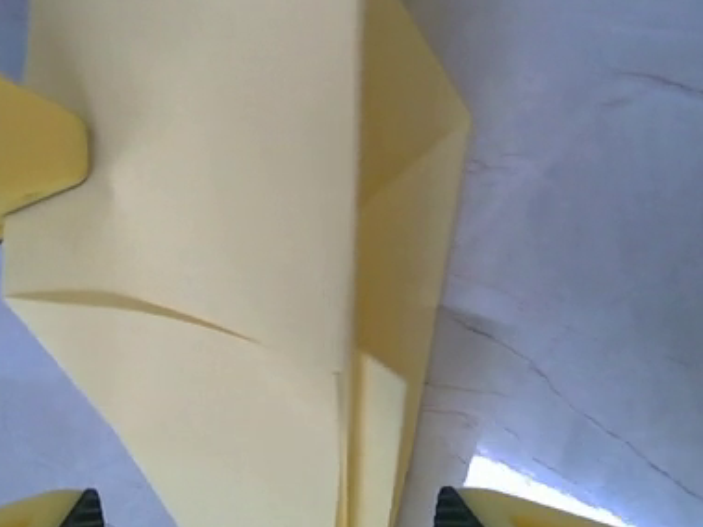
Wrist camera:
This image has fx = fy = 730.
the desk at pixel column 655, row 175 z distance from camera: 12.2 centimetres
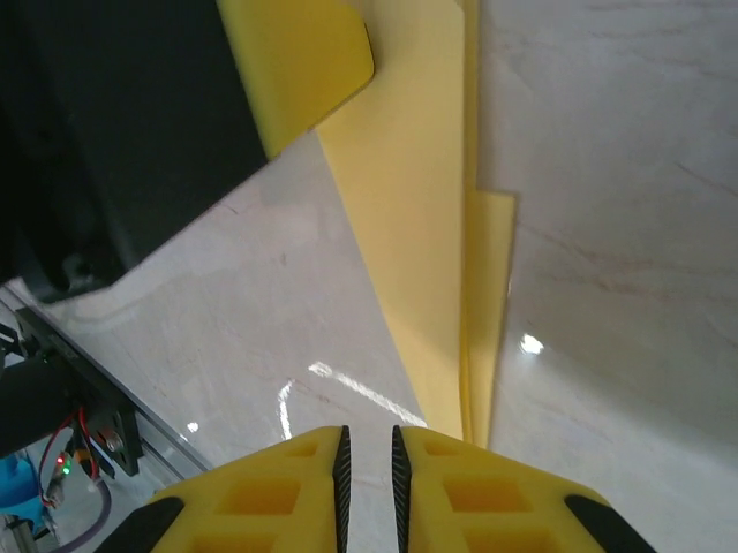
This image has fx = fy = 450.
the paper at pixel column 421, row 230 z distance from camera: 11.7 centimetres
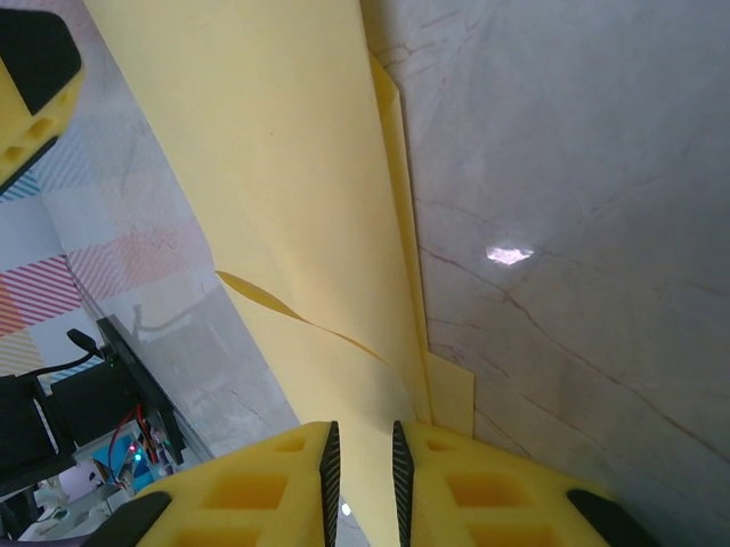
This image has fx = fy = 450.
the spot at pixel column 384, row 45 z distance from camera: 6.3 centimetres
